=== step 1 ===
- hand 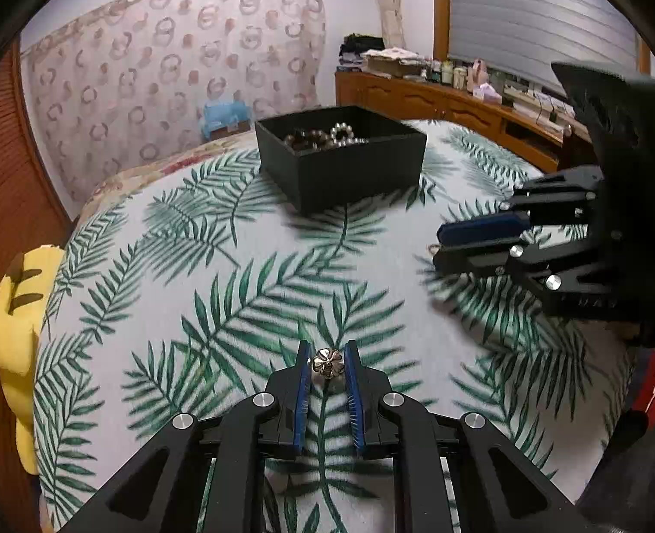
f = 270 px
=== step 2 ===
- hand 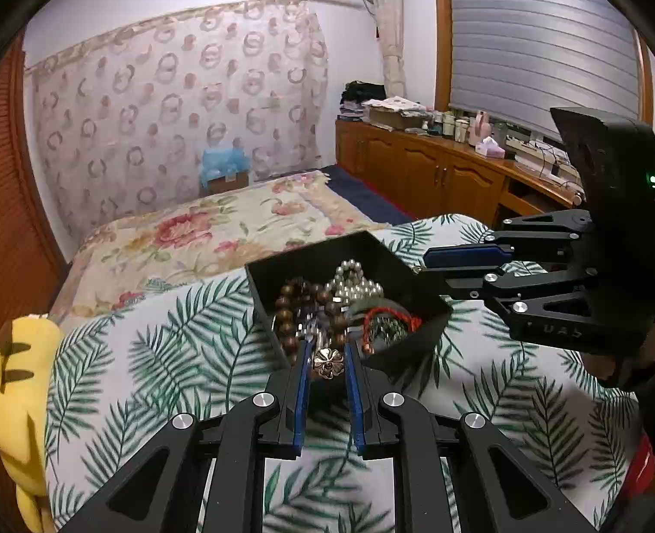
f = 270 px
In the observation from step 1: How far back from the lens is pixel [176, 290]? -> About 16.7 centimeters.
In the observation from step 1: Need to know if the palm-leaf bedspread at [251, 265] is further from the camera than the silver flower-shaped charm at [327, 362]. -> Yes
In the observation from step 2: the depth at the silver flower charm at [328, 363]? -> The depth is 12.7 centimeters.
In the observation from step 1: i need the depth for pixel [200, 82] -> It's roughly 142.7 centimeters from the lens.
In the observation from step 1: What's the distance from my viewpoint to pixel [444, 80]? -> I'd say 135.9 centimeters.
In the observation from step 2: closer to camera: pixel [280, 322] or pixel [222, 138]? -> Pixel [280, 322], it seems.
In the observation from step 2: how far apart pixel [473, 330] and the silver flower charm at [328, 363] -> Roughly 18.4 centimeters in a straight line.
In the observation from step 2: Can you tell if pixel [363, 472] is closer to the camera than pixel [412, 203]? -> Yes
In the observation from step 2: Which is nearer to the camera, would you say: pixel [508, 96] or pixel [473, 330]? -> Pixel [473, 330] is closest.
